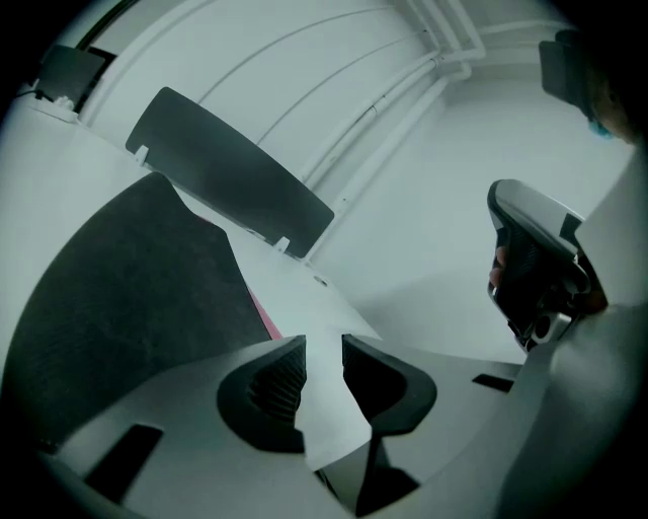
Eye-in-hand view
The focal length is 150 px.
How far into the scene is the pink underside at x=264, y=316, counting from the camera in m? Answer in JSON.
Answer: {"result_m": 0.206}
What margin of depth does the point at x=403, y=216 have over the point at x=279, y=162 in m? Answer in JSON.
Answer: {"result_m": 0.099}
In this picture, how far from the camera is the point at x=216, y=139 in m? Answer in JSON.
Answer: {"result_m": 0.339}
what's the real distance the point at x=397, y=336 to the pink underside at x=264, y=316
I need it in m. Answer in JSON.
Answer: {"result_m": 0.451}
Where along the depth axis is the point at x=277, y=172, counting from the camera in m? Answer in JSON.
Answer: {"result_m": 0.468}
Camera-to-point at x=267, y=308 range in m? Answer in JSON.
Answer: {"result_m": 0.240}
What's the distance from my viewpoint to the point at x=397, y=336 in m? Answer in JSON.
Answer: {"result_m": 0.457}
